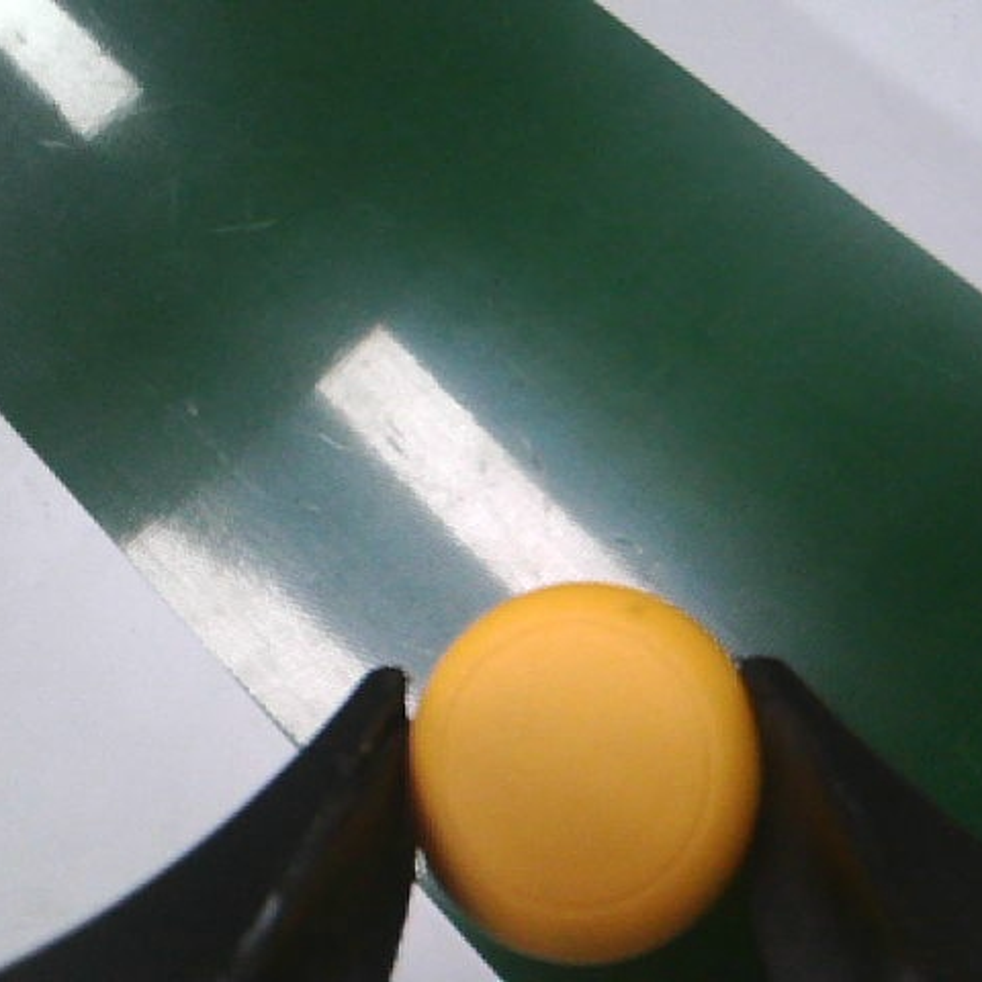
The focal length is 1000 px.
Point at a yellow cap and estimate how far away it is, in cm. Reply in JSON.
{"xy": [584, 751], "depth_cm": 9.8}
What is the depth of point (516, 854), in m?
0.095
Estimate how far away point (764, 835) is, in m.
0.079
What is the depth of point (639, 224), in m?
0.205
